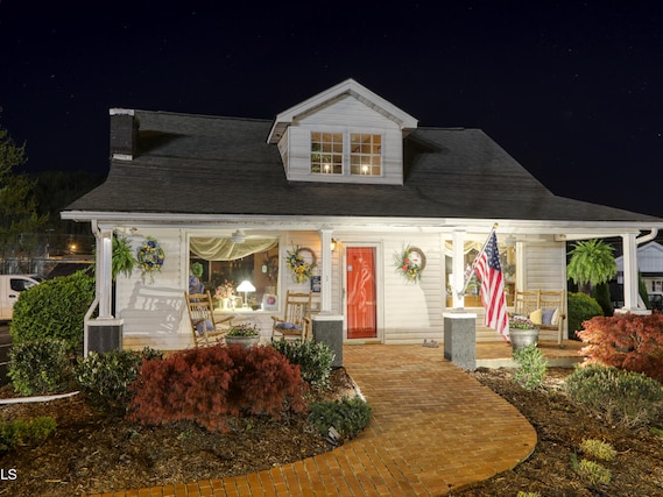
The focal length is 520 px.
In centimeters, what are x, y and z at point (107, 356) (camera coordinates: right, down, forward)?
(-294, 142, 682)

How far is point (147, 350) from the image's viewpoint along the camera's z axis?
753 cm

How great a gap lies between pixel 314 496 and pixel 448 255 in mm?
8235

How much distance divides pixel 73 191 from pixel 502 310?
76678 mm

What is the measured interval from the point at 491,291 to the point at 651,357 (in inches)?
99.2

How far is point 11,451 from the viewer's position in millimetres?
5050

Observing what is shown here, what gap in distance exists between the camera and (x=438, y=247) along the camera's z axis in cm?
1181

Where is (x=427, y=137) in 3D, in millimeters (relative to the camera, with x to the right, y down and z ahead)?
(2522, -2924, 13785)

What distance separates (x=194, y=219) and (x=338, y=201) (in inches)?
108

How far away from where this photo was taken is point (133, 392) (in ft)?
20.6

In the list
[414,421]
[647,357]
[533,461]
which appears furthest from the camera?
[647,357]

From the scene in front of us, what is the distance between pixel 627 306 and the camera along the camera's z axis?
34.2ft

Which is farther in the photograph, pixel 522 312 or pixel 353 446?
pixel 522 312

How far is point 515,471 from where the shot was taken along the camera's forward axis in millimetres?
5022

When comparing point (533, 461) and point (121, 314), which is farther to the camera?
point (121, 314)

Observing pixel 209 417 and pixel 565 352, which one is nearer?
pixel 209 417

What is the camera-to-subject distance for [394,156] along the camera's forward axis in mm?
11488

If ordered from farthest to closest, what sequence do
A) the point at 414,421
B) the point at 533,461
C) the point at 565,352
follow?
the point at 565,352 → the point at 414,421 → the point at 533,461

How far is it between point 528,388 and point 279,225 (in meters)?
5.01

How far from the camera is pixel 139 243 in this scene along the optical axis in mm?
10501

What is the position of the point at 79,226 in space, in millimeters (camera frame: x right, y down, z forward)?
(-28539, -2518, 58902)

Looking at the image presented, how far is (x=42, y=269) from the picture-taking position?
34.7m

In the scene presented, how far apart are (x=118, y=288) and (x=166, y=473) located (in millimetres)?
6562
